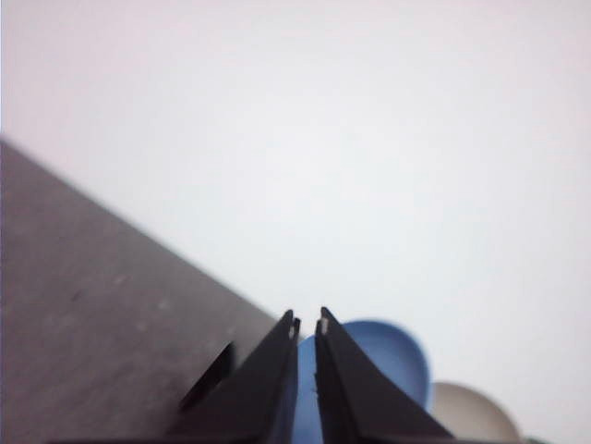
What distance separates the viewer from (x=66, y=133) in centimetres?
66.6

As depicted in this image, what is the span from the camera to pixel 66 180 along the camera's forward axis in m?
0.68

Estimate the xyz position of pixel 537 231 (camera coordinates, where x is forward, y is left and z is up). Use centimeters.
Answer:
(78.4, -42.8, -1.9)

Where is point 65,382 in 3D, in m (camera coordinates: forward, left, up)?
(0.342, 0.197, -0.131)

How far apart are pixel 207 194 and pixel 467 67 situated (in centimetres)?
49.4

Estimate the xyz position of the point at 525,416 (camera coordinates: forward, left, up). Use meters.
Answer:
(0.888, -0.460, -0.411)

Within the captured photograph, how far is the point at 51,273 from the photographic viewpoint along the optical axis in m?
0.45

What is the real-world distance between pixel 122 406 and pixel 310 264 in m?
0.47

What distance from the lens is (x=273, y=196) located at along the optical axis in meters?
0.75

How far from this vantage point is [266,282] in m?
0.79

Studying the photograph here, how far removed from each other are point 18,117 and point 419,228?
68.9cm

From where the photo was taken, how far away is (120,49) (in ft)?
2.13

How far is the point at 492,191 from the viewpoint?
0.77m

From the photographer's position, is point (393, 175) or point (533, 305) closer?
point (393, 175)

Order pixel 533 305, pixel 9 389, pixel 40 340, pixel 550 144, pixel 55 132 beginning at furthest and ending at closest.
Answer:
pixel 533 305, pixel 550 144, pixel 55 132, pixel 40 340, pixel 9 389

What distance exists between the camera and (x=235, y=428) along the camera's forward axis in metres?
0.07

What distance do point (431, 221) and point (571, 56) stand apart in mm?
360

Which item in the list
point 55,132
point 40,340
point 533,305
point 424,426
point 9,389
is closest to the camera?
point 424,426

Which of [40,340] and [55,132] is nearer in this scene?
[40,340]

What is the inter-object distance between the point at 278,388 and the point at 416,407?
2.7 centimetres

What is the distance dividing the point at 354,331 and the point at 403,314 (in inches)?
15.70

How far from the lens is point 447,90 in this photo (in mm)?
723

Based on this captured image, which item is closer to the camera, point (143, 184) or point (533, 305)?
point (143, 184)
